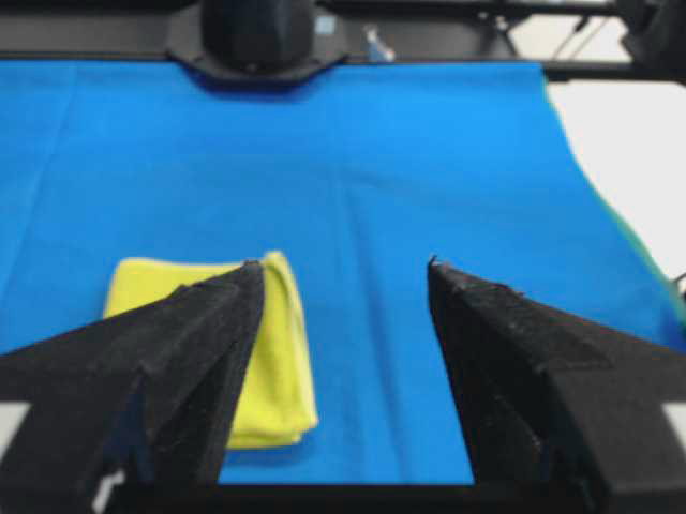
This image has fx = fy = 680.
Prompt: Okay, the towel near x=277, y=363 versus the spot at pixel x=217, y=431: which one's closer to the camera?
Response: the spot at pixel x=217, y=431

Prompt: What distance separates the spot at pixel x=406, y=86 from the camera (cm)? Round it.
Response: 77 centimeters

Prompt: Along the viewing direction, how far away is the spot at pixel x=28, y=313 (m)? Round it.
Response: 0.52 meters

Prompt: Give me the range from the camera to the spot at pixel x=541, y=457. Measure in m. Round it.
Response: 0.09 meters

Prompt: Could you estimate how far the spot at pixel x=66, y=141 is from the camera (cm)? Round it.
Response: 67 centimeters

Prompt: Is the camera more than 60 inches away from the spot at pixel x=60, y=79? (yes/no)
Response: no

